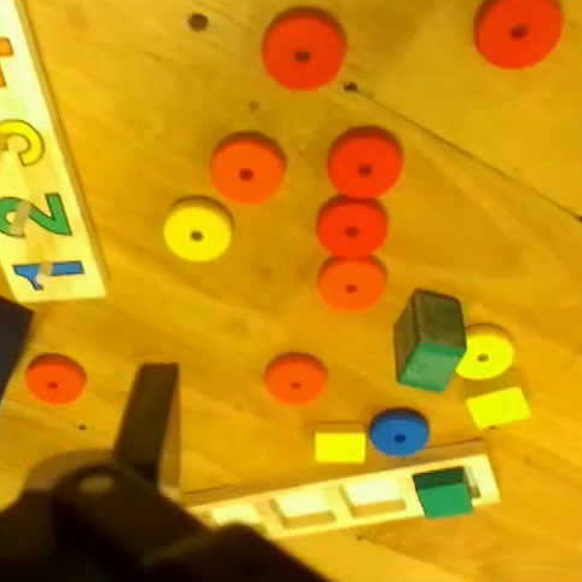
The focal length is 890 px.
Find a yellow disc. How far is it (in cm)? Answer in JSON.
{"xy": [199, 224], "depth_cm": 46.8}
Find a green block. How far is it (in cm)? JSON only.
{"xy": [441, 484], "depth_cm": 57.2}
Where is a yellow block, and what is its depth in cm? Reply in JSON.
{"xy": [500, 405], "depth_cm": 53.3}
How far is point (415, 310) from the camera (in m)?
0.487
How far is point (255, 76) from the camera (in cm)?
41.9
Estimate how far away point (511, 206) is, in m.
0.457
